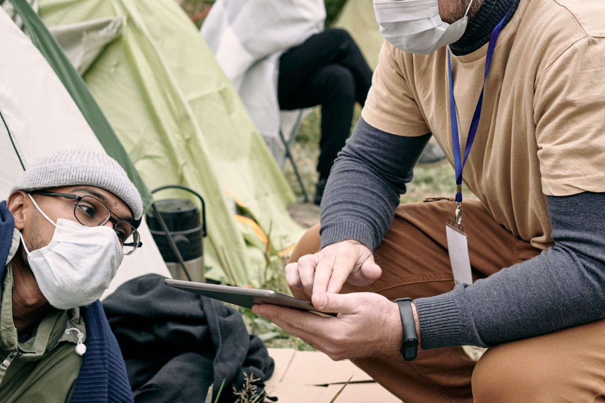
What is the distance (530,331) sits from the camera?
154cm

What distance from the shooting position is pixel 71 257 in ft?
5.49

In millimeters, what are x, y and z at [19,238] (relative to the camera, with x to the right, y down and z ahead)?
(-543, 71, 1695)

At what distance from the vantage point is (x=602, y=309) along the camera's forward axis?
5.00 feet

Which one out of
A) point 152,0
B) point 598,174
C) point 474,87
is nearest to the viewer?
point 598,174

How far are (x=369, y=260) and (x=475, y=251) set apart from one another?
0.28 metres

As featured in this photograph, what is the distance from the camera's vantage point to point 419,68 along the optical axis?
6.22 feet

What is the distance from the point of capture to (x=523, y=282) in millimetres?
1520

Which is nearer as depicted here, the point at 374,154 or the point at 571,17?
the point at 571,17

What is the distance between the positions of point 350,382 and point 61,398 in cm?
76

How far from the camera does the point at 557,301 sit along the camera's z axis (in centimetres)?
150

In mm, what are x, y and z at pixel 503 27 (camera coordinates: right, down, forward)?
(384, -333, 1656)

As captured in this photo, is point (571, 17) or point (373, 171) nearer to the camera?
point (571, 17)

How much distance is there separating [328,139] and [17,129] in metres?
2.41

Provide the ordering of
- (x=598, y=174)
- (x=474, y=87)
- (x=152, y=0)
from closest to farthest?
(x=598, y=174) → (x=474, y=87) → (x=152, y=0)

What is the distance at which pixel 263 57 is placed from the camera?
4.45 metres

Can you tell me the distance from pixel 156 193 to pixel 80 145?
3.40 feet

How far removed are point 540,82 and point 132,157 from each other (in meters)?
2.29

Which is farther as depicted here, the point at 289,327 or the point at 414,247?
the point at 414,247

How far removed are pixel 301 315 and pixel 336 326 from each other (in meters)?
0.08

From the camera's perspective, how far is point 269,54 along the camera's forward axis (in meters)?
4.45

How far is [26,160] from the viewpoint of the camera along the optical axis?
2.32 metres

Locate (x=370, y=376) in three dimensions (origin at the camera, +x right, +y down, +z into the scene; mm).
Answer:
(163, 418, 2100)
